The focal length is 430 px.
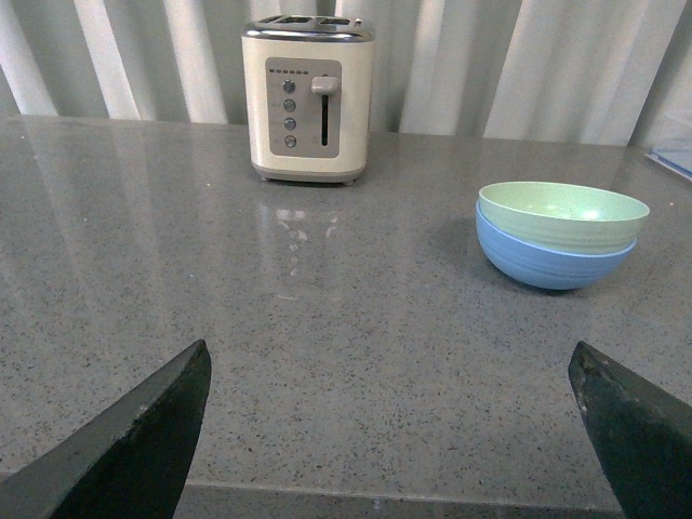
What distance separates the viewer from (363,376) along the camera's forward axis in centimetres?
28.9

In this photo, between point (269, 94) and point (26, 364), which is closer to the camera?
point (26, 364)

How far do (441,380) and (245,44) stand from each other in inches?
15.99

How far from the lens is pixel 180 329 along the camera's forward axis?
12.68 inches

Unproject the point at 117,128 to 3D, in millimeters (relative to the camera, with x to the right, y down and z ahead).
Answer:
(-406, -245, 762)

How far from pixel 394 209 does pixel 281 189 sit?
5.74 inches

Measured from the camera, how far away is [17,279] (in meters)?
0.37

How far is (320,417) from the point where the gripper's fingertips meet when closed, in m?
0.17

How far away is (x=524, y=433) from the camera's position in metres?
0.26

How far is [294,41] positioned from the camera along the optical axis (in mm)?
459

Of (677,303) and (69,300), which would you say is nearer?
(69,300)

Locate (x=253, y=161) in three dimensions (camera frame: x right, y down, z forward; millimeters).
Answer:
(-115, -131, 541)

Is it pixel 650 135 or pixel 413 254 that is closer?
pixel 413 254

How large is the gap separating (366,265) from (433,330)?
0.334 ft

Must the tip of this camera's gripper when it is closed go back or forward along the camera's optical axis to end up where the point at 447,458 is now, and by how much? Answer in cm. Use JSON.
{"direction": "forward", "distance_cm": 13.8}

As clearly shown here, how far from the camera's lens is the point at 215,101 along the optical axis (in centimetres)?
77.1

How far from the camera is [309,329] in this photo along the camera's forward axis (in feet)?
1.07

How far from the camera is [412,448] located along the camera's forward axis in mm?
245

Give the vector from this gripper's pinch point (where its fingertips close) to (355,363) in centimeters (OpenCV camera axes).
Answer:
(-0.2, 4.6, 19.7)

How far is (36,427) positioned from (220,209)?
0.30m

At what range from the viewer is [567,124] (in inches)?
30.78

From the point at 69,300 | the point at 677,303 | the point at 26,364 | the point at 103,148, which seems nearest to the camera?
the point at 26,364

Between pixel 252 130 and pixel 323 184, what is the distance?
0.11 meters

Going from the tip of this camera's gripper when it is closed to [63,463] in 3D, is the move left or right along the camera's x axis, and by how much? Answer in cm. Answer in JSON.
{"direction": "left", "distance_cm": 5.1}

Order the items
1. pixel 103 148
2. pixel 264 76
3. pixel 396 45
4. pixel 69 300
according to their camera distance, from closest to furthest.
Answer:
pixel 69 300
pixel 264 76
pixel 103 148
pixel 396 45

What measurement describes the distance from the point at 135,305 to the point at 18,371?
0.284 feet

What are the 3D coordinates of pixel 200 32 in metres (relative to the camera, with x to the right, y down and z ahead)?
(-0.241, -0.387, 0.710)
